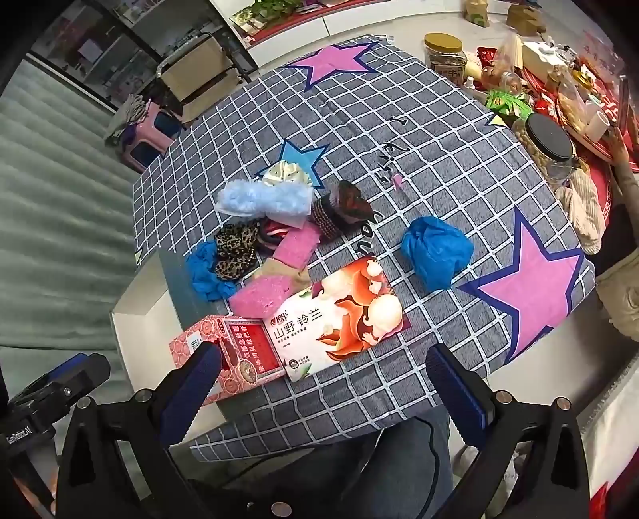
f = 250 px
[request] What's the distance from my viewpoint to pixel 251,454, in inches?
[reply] The camera is 12.2 inches from pixel 251,454.
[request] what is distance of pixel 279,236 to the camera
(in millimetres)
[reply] Around 342 millimetres.
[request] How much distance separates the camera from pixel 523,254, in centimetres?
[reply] It's roughly 25.8 centimetres from the lens.
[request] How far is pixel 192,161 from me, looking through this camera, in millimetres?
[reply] Roughly 472 millimetres.
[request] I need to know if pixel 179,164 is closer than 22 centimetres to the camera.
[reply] No.
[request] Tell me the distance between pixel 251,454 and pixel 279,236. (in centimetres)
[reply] Around 35.5 centimetres.
